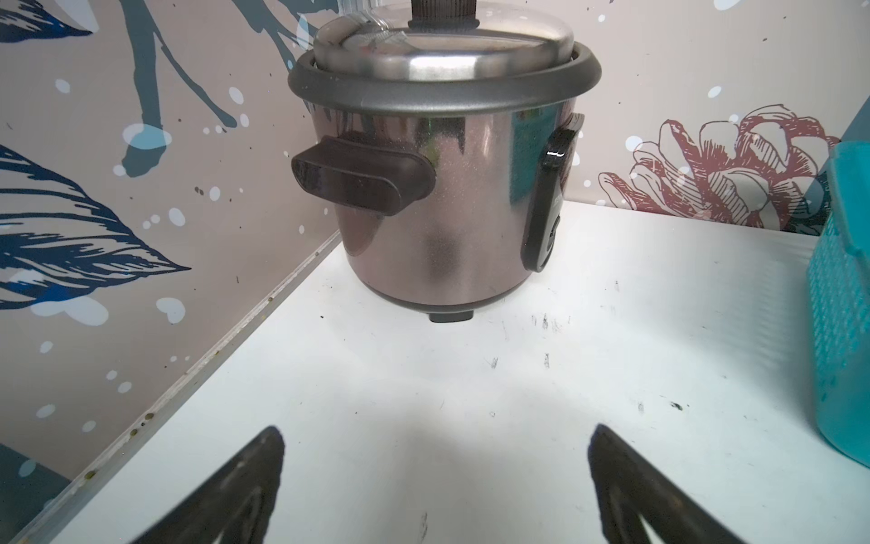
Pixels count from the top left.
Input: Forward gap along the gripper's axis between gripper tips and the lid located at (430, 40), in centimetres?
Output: 12.7 cm
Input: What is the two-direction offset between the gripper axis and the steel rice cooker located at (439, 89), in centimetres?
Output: 0.3 cm right, then 9.2 cm up
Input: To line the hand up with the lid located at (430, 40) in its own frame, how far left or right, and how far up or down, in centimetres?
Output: 0.1 cm left, then 11.4 cm up
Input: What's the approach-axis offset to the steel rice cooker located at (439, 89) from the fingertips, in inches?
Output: 3.8 in
